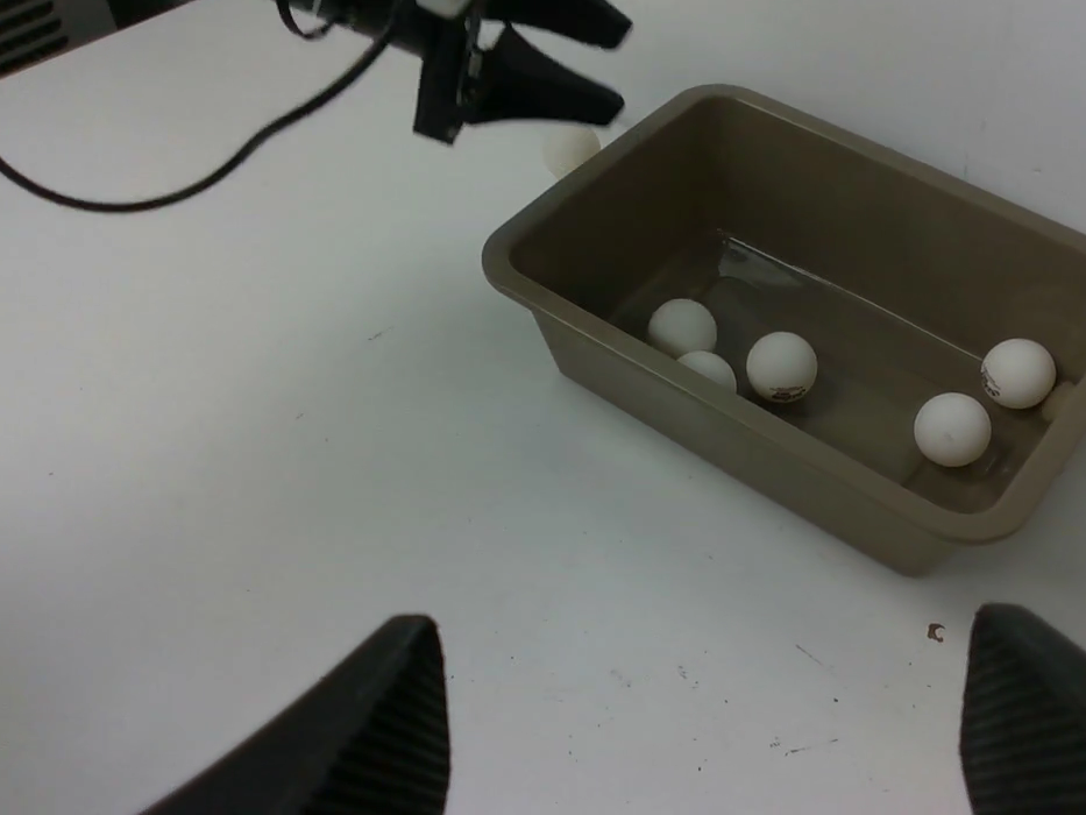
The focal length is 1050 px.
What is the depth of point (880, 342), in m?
0.65
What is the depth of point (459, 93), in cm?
47.7
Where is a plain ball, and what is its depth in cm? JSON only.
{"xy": [783, 359], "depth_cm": 58.9}
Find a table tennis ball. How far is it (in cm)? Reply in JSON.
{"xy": [955, 429], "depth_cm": 55.4}
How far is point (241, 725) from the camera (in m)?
0.48
